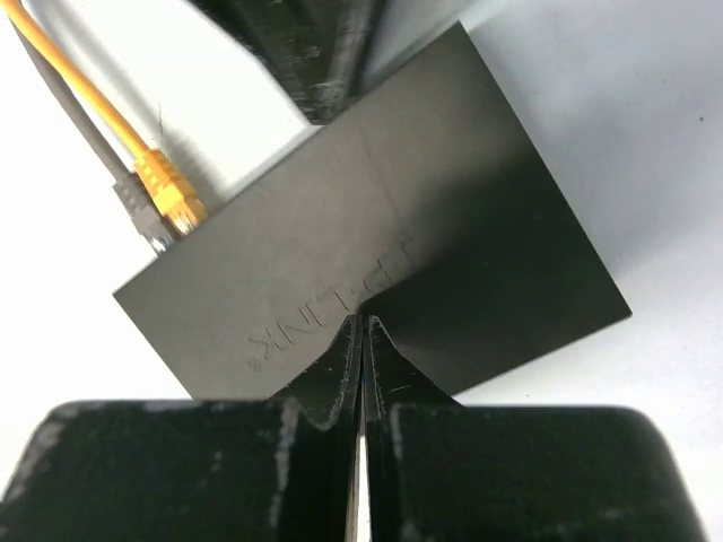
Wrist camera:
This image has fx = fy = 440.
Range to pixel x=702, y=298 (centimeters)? ~14.5 cm.
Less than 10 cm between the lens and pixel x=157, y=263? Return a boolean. False
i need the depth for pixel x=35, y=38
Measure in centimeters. ~16.0 cm.
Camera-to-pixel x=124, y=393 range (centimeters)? ~22.1 cm.
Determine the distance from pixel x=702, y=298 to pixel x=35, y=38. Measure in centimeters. ~25.1 cm.
